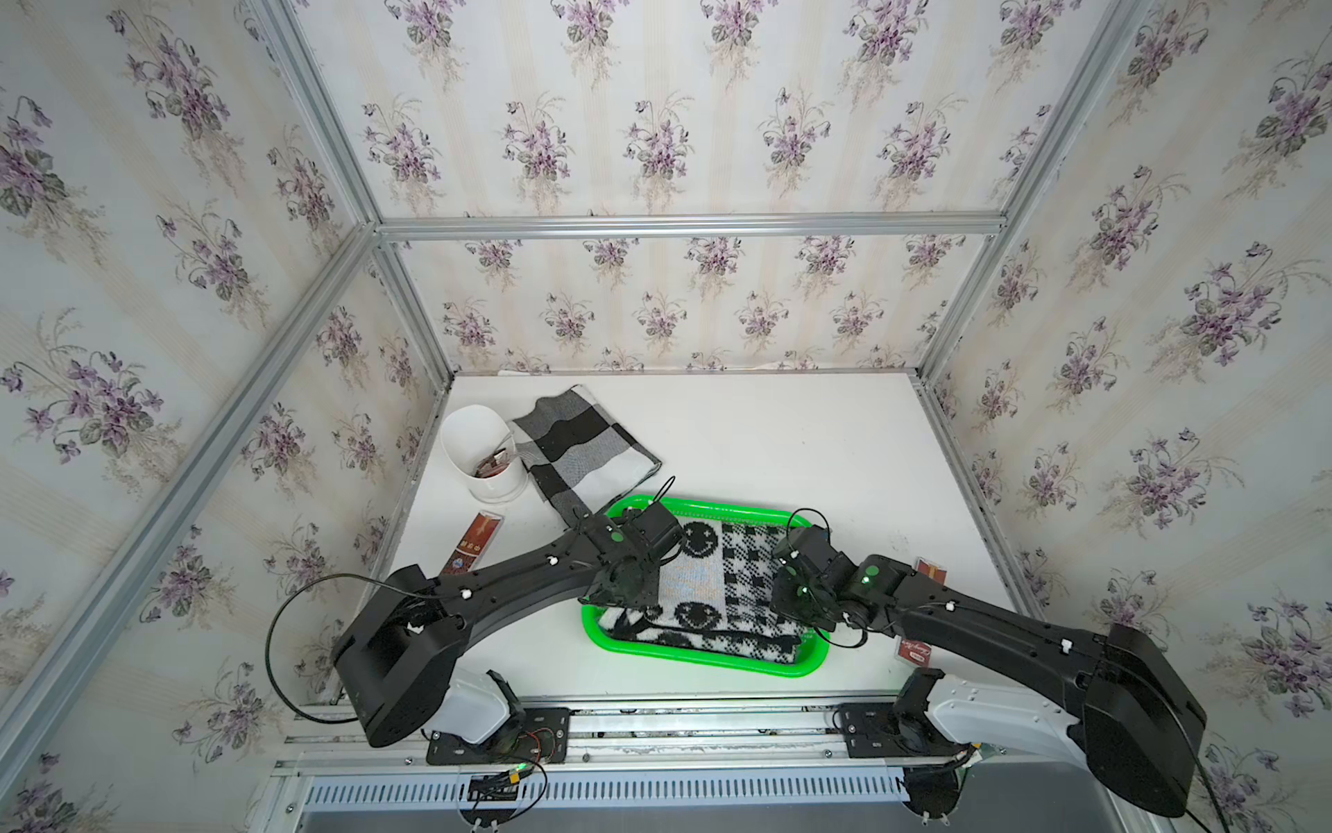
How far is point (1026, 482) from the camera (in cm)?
95.7
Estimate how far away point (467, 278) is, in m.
1.068
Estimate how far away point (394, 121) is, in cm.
83.9
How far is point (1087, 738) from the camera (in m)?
0.430
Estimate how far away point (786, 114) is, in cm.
85.5
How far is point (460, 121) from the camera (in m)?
0.845
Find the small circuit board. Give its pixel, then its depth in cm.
(490, 785), 72.0 cm
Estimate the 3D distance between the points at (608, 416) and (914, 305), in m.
0.732
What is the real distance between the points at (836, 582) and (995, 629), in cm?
18.1
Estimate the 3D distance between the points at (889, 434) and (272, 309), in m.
1.157
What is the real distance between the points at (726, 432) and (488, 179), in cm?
68.0
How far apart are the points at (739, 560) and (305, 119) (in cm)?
98.5
